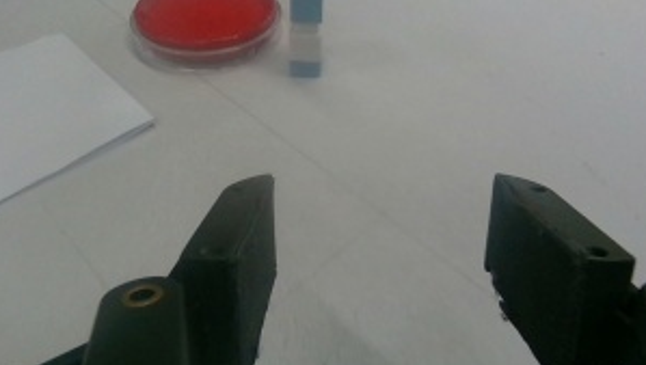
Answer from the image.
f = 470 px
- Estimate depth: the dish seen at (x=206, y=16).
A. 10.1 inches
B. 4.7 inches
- A
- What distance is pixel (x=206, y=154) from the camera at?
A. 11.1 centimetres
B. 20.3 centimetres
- B
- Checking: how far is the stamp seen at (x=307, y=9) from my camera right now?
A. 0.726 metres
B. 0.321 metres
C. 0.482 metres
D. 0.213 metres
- D
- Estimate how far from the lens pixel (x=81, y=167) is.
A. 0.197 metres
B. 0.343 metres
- A
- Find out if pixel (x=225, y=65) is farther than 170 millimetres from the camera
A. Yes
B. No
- A
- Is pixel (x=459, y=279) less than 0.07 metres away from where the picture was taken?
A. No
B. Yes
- A
